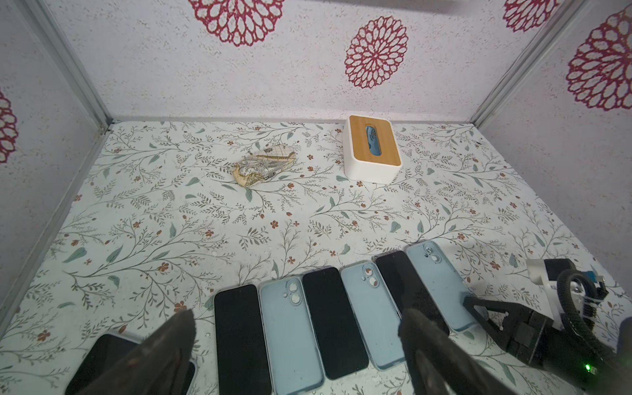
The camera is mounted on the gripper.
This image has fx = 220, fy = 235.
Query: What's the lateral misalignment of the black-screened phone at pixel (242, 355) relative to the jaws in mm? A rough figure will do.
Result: left by 76 mm
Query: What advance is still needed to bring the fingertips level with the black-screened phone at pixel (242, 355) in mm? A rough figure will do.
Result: 128 mm
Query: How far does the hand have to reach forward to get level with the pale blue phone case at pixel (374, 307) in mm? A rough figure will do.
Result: 197 mm
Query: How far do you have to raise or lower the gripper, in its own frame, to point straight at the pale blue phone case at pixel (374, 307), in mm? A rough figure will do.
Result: down by 246 mm
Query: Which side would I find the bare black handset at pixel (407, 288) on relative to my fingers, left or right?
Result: right
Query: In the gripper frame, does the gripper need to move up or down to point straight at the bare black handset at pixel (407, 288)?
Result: down
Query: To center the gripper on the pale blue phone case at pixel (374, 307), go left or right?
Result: right
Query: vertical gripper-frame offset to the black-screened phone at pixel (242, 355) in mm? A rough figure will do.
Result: down by 248 mm
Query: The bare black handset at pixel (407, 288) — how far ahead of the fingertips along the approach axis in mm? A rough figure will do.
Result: 223 mm
